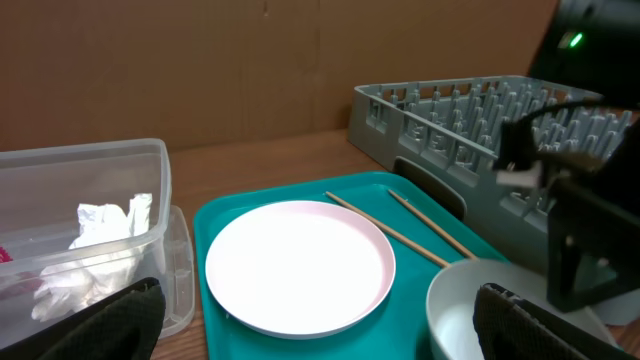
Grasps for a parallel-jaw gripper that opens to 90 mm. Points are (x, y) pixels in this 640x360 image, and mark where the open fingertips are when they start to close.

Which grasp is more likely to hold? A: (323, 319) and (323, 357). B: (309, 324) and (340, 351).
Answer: A

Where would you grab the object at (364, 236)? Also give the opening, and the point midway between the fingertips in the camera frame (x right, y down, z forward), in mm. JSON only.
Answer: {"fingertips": [[253, 345], [263, 321]], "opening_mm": 23, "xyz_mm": [-50, 122, 261]}

